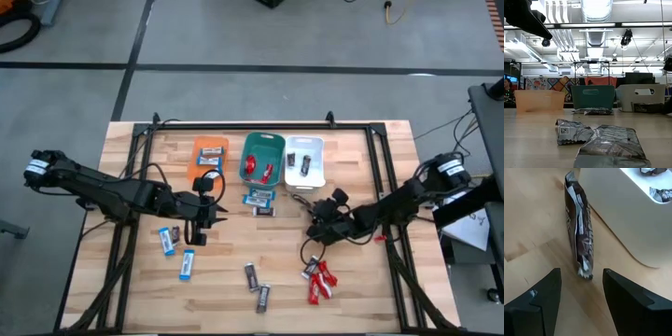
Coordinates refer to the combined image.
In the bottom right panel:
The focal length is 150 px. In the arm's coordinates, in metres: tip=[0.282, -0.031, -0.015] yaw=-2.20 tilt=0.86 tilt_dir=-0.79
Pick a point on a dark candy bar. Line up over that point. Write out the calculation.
Dark candy bar: pixel (578, 228)
Spot straight below the gripper: (585, 277)
Offset right in the image ≈ -0.008 m
Offset up in the image ≈ 0.029 m
Image right, in the arm's axes = (cos(yaw), sin(yaw)) = (cos(-2.20), sin(-2.20)) = (-0.589, -0.808)
Image up, in the arm's axes = (-sin(yaw), cos(yaw)) = (0.808, -0.589)
Move = offset right · image right + offset up · image up = -0.008 · (-0.589, -0.808) + 0.029 · (0.808, -0.589) = (0.028, -0.011) m
Target = tip + move = (0.282, -0.031) + (0.028, -0.011) = (0.310, -0.042) m
Length of the move = √(0.028² + (-0.011)²) = 0.030 m
Lined up to begin with (within 0.02 m)? 0.030 ≥ 0.02, so no
